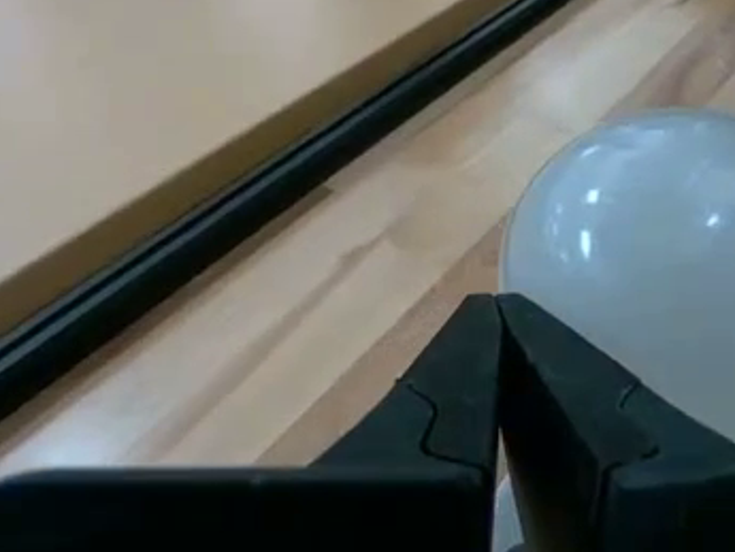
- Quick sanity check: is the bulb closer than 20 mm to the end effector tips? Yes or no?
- No
